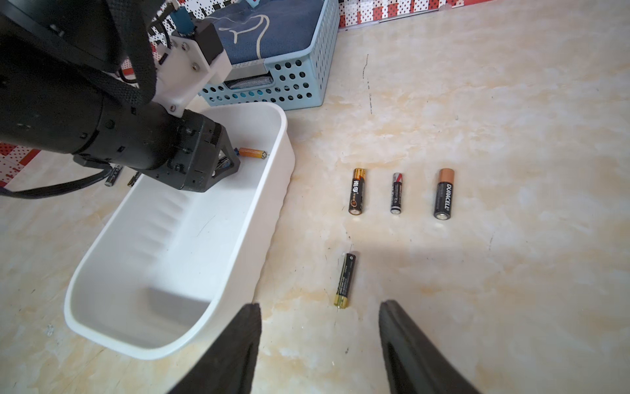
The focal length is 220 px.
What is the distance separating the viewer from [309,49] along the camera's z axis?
0.27 meters

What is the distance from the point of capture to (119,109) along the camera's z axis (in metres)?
0.15

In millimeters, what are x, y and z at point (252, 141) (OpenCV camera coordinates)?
(-93, -70, 317)

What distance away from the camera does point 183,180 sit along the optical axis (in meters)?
0.20

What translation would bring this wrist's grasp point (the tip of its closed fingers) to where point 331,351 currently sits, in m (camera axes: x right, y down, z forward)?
(0.011, 0.068, 0.083)

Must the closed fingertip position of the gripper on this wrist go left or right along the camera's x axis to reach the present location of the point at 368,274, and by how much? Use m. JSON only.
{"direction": "right", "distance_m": 0.047}

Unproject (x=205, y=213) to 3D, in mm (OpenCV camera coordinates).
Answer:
(-146, 24, 286)

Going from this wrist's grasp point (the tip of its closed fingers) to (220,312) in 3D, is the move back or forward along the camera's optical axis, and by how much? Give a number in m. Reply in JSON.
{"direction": "forward", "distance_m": 0.065}

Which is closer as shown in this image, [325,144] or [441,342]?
[441,342]

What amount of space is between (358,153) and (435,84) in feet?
0.50

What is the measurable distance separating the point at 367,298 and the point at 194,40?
0.26 meters

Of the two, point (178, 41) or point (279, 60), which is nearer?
point (178, 41)

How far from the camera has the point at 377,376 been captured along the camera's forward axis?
163 millimetres

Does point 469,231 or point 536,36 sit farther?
point 536,36

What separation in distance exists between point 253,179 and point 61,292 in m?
0.28

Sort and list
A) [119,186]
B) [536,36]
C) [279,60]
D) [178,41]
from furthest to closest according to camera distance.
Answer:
[119,186] > [536,36] > [279,60] > [178,41]

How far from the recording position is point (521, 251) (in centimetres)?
18.2

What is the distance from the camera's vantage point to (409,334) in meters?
0.07

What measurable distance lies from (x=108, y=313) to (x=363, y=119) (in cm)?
34.6

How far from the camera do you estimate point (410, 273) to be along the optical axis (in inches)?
7.63

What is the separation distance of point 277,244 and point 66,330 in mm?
261

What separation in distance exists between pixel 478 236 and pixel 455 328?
76mm

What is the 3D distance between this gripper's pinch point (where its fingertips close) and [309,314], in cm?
11.3

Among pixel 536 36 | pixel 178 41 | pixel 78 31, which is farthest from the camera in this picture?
pixel 536 36

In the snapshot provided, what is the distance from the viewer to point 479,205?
8.24 inches

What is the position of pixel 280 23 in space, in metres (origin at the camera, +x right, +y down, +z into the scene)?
(-0.054, -0.235, 0.326)

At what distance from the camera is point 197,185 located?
0.696 feet
